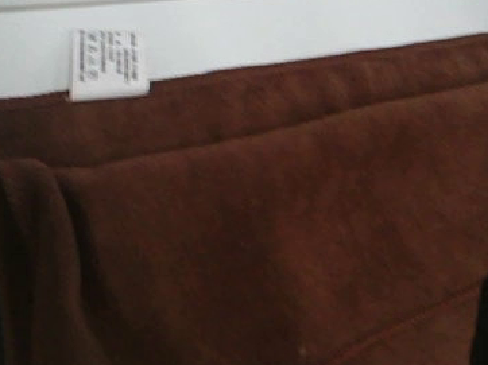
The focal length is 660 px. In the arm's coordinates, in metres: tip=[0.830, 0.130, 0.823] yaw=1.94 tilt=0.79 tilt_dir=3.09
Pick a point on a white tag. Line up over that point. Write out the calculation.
White tag: pixel (108, 63)
Where the gripper would land: (110, 347)
Gap right in the picture: about -0.007 m
Gap up in the picture: about 0.099 m
Picture right, in the arm's axes = (cos(yaw), sin(yaw)) = (cos(1.94), sin(1.94)) = (-0.361, 0.933)
Picture up, in the arm's axes = (-sin(yaw), cos(yaw)) = (-0.933, -0.361)
Move = gap right * picture right + gap up * picture up = -0.007 * (-0.361, 0.933) + 0.099 * (-0.933, -0.361) = (-0.090, -0.042) m
New position = tip + move = (0.830, 0.130) + (-0.090, -0.042) = (0.740, 0.088) m
Length of the move = sqrt((-0.090)^2 + (-0.042)^2) = 0.099 m
Lined up before moving (within 0.02 m)? 0.099 >= 0.02, so no
